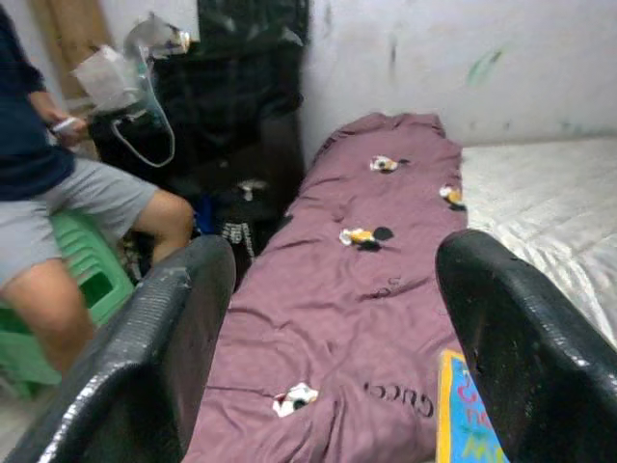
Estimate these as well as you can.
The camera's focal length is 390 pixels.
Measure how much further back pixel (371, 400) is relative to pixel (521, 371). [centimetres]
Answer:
~40.7 centimeters.
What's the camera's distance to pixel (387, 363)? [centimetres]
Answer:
~53.2 centimeters.
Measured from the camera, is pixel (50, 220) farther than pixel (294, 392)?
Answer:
Yes.
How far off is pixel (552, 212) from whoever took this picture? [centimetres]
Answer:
~91.7 centimeters.
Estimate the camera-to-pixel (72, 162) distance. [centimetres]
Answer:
~101.4 centimeters.
